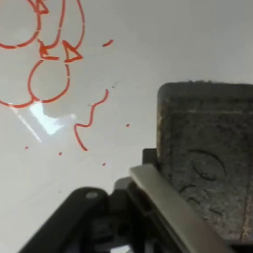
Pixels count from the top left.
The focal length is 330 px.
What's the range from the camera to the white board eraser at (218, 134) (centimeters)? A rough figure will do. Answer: 13
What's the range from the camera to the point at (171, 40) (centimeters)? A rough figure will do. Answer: 38
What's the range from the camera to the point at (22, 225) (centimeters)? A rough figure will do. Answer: 37
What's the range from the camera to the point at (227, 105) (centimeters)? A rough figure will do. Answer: 13
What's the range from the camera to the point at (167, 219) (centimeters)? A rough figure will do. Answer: 9
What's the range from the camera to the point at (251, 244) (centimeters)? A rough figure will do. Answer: 9
